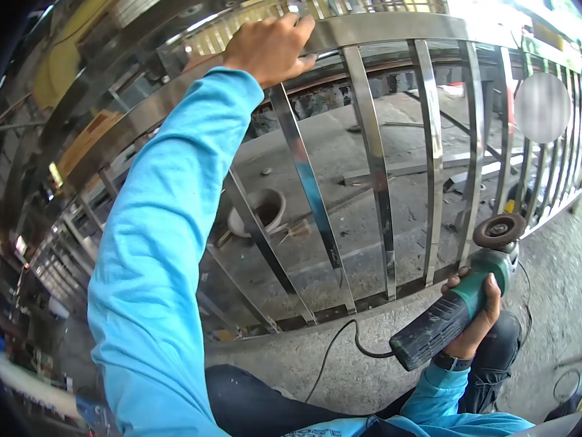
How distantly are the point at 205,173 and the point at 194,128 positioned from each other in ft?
0.153

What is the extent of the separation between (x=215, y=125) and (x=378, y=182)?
29.4 centimetres

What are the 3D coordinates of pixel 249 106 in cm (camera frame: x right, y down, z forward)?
(-4.5, -11.7, 21.3)

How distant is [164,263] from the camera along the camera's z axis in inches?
6.71

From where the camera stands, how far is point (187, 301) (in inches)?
7.28

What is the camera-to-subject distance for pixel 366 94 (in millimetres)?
288

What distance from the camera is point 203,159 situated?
0.655ft

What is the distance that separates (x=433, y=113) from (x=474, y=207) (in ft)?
0.881

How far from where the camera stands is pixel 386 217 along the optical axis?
0.417m

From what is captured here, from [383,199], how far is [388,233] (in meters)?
0.092

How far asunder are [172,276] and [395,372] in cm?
74.9

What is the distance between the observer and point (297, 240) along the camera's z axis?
106.1 cm

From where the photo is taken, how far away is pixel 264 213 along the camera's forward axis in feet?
3.635

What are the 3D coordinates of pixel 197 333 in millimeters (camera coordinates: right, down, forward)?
(-97, 115, 191)

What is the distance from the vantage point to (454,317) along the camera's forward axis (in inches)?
7.96

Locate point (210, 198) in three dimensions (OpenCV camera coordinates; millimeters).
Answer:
(-83, -21, 219)

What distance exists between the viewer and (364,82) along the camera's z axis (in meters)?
0.277
